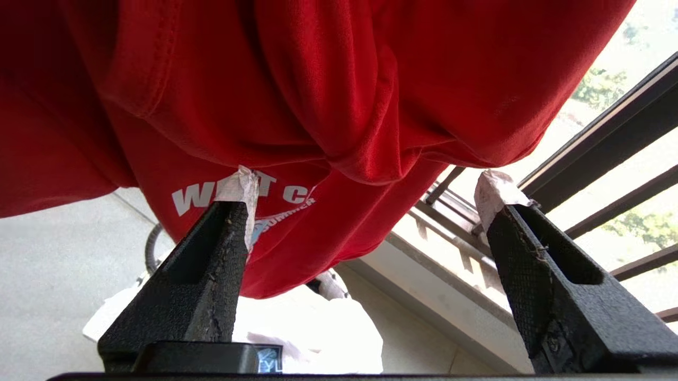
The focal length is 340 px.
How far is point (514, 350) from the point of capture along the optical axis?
89.1 cm

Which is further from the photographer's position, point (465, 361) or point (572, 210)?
point (465, 361)

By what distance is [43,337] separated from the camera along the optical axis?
0.74 meters

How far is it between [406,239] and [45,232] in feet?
2.98

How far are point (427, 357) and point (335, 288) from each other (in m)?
0.51

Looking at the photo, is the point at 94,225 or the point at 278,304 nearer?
the point at 278,304

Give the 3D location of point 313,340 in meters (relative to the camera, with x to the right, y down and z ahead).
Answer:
(-0.045, 0.245, 0.554)

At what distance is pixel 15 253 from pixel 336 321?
2.676ft

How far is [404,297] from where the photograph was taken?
100.1cm

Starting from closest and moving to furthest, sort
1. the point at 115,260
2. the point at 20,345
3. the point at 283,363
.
the point at 283,363
the point at 20,345
the point at 115,260

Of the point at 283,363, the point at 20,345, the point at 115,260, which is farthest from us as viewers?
the point at 115,260

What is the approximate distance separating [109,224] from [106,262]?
0.368ft

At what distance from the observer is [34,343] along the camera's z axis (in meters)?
0.73

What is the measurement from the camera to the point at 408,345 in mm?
972

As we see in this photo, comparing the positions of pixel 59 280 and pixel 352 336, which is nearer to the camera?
pixel 352 336

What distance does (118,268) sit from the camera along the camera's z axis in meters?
0.86

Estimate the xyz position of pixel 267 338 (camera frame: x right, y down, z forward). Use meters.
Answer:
(-0.117, 0.237, 0.541)

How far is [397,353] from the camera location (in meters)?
0.95

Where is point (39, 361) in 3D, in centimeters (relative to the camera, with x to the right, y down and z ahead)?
(-63.8, 36.3, 71.6)

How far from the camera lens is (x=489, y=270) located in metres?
0.84

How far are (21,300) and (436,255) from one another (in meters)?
0.96

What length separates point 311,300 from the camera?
0.60 m

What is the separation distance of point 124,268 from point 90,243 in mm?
114
